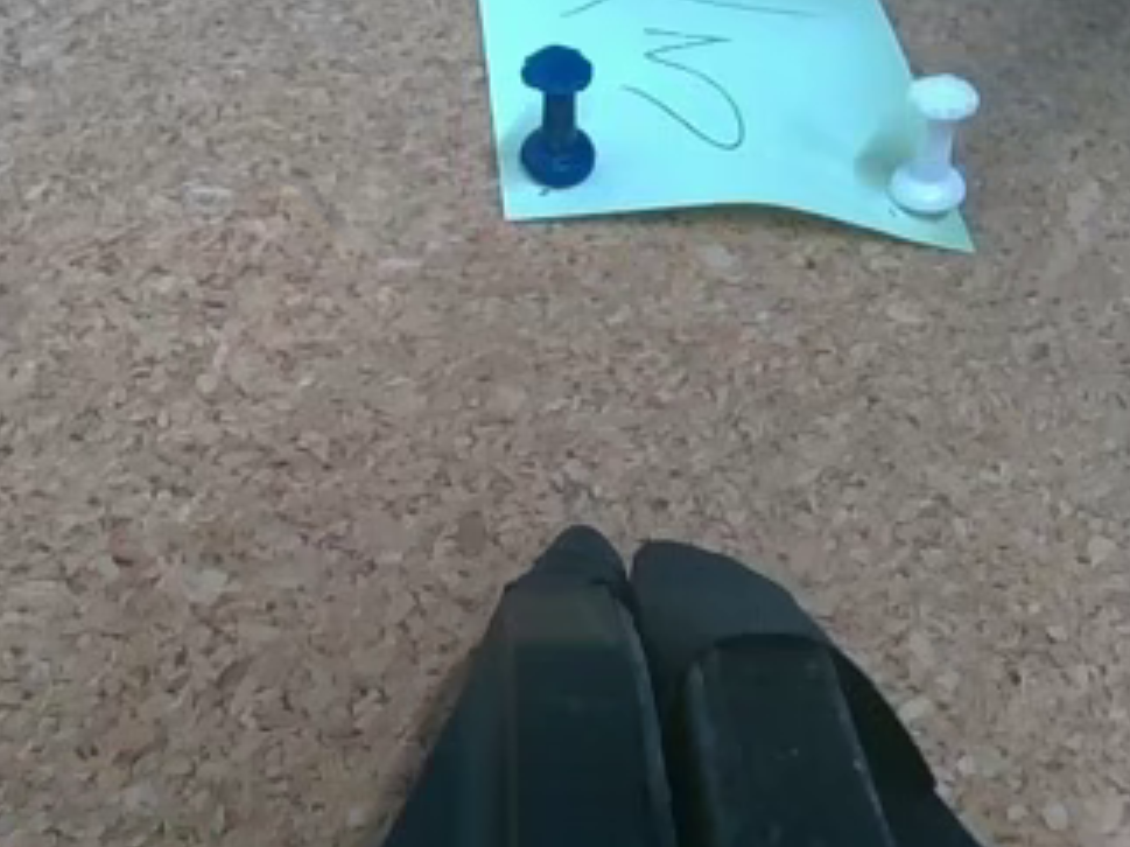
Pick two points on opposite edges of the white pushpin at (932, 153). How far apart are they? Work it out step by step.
True size ≈ 1.4 cm
Endpoints: (923, 213), (944, 75)
Size in pixels = √((944 - 923)² + (213 - 75)²) = 140 px
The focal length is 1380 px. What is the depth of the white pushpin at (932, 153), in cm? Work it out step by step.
Depth = focal length · true size / size in pixels = 1380 · 1.4 / 140 = 13.8 cm
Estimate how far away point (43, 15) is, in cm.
14.4
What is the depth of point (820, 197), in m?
0.144
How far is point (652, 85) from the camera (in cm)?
15.1
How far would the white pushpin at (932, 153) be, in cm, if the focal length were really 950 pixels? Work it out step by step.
Depth = focal length · true size / size in pixels = 950 · 1.4 / 140 = 9.5 cm
